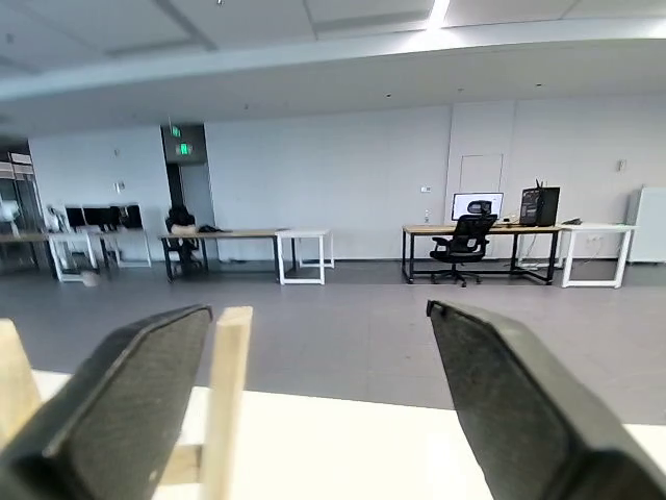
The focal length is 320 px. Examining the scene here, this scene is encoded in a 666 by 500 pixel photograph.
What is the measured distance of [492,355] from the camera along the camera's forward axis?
0.067 meters

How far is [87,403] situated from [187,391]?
3.2 cm

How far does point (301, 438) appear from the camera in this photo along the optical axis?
352mm

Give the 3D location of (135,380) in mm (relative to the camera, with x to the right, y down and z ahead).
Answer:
(-39, 22, 64)

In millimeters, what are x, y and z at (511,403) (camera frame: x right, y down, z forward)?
(36, 26, 62)

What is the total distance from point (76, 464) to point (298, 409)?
0.369m

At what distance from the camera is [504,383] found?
2.51 inches

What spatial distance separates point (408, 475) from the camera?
30.0cm

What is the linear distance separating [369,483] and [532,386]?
0.293 m

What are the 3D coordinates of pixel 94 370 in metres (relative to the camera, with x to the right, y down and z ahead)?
(-0.045, 0.019, 0.060)

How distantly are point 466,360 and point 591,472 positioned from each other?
3.2 cm

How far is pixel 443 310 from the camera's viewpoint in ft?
0.294

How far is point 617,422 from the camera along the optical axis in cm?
5.0

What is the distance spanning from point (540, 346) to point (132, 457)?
84 millimetres

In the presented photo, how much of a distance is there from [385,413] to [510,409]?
349 mm

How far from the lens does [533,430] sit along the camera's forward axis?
2.25 inches

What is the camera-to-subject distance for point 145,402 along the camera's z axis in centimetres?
6.6

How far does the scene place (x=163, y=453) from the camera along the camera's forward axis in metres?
0.072
